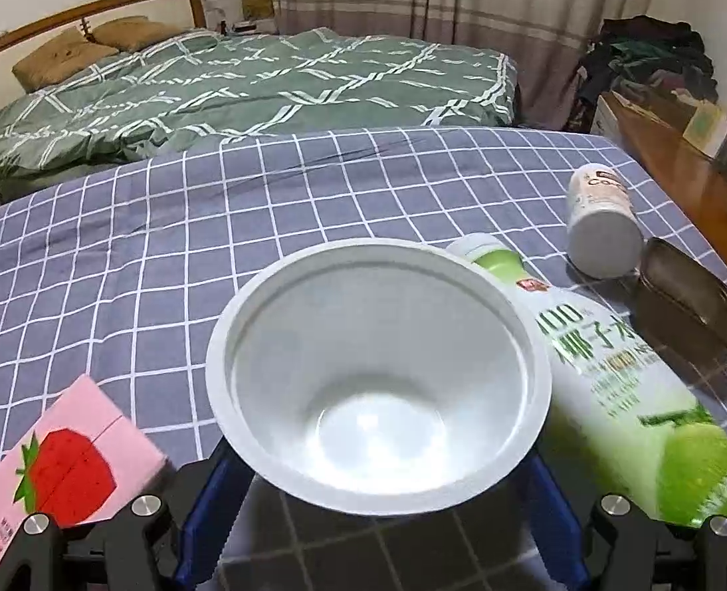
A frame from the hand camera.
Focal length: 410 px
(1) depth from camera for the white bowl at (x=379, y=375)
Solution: I'd estimate 13.0 centimeters.
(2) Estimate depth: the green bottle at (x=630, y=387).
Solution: I'd estimate 9.4 centimeters.
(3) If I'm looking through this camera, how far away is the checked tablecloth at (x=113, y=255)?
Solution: 20.8 centimeters from the camera.
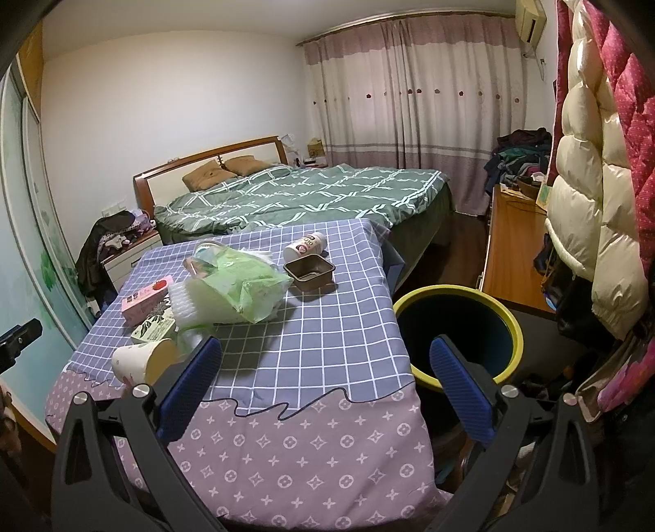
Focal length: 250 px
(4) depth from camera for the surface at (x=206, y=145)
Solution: I'd estimate 230.2 centimeters.
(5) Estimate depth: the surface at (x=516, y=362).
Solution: I'd estimate 26.2 centimeters.
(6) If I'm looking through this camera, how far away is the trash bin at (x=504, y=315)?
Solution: 35.5 centimeters from the camera.
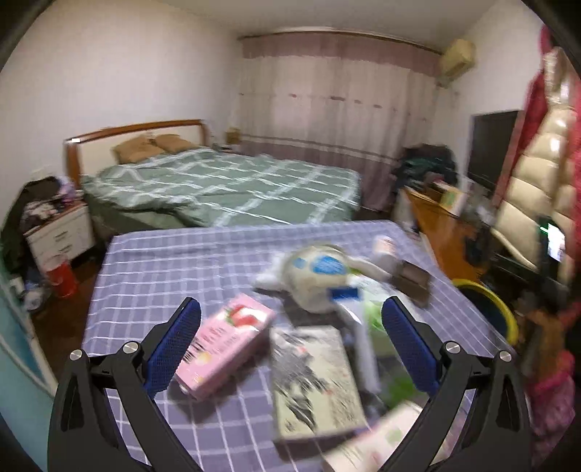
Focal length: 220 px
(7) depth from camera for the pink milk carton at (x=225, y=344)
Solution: I'd estimate 19.0 centimeters.
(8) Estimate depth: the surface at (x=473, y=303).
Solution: I'd estimate 44.1 centimeters.
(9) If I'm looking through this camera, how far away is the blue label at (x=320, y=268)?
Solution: 25.6 centimeters from the camera.
